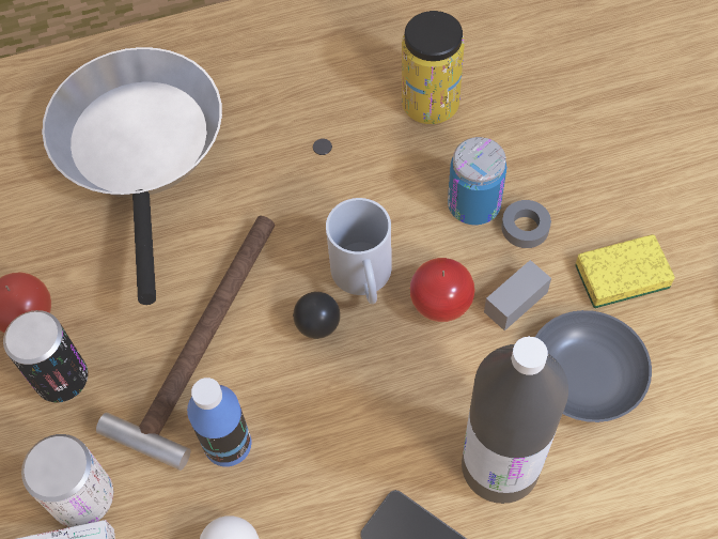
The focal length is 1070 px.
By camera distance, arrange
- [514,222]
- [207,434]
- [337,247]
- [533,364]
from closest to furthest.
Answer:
[533,364] → [207,434] → [337,247] → [514,222]

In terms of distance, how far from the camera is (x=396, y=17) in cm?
153.9

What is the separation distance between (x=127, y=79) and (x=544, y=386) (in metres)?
0.804

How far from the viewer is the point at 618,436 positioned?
1.230m

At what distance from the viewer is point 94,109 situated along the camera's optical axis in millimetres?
1474

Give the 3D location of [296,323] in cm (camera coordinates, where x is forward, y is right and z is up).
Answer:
(127.1, -7.4, -6.4)

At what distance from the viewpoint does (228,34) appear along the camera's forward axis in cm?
153.5

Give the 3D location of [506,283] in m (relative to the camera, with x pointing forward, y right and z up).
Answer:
(1.286, 0.177, -0.017)

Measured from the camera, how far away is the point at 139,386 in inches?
50.29

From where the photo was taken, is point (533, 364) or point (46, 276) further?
point (46, 276)

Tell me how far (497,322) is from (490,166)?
0.187 m

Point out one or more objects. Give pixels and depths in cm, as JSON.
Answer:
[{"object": "bowl", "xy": [598, 364], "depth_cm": 126.9}, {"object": "mug", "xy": [359, 234], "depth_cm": 134.2}, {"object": "can", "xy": [67, 480], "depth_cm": 111.0}, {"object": "bottle", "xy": [513, 419], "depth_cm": 98.8}]

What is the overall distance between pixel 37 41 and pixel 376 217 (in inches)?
69.76

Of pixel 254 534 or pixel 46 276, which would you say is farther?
pixel 46 276

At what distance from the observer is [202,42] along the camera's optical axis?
5.020 ft

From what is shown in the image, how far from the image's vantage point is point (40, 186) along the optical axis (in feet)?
4.659

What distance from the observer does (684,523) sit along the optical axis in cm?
118.0

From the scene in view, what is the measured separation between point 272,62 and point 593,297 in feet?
1.834
